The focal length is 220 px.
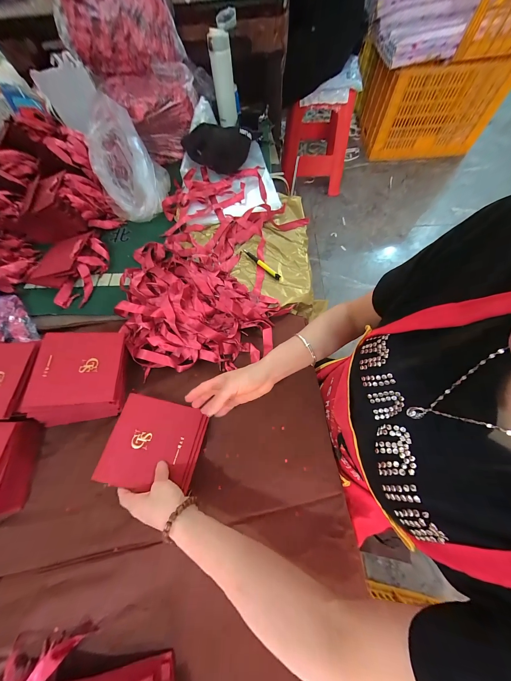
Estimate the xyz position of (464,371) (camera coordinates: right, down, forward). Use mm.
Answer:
(164, 24, 175)

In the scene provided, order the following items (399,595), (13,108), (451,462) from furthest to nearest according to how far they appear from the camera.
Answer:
1. (13,108)
2. (399,595)
3. (451,462)

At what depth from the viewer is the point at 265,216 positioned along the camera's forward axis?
0.633 meters

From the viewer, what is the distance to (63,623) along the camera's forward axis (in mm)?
318

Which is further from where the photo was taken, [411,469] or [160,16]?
[160,16]

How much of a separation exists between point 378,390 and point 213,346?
313 millimetres

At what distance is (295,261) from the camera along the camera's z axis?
1.844 ft

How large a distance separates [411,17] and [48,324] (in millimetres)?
2401

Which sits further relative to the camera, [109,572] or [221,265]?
[221,265]

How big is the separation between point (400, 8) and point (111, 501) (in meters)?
2.617

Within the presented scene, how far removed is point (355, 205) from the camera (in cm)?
145.0

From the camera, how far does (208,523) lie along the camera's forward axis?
289mm

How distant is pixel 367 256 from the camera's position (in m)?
1.246

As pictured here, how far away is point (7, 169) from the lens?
65.6cm

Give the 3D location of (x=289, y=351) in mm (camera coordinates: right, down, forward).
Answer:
(53, 17, 351)

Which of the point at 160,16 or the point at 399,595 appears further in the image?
the point at 399,595

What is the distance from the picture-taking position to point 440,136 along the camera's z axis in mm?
1499

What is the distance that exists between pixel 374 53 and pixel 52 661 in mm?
2697

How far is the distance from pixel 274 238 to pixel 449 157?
194.0 cm

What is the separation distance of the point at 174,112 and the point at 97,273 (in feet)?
1.684

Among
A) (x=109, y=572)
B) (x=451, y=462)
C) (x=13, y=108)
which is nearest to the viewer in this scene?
(x=451, y=462)

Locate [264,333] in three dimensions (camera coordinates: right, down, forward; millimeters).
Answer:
(19, -15, 477)

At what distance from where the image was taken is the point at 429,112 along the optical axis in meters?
1.402
